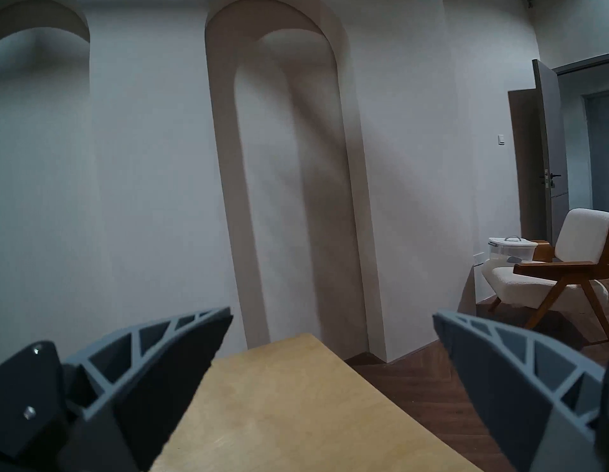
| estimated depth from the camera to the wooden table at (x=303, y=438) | 1.2 ft. |
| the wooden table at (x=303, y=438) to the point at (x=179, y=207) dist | 3.8 ft. |
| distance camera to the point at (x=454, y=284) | 6.7 ft. |
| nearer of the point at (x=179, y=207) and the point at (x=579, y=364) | The point at (x=579, y=364). |
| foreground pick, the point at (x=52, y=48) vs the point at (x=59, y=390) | The point at (x=59, y=390). |
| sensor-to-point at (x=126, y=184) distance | 4.1 ft. |
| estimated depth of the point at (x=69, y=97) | 4.2 ft. |
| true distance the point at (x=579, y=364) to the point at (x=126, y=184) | 4.7 ft. |
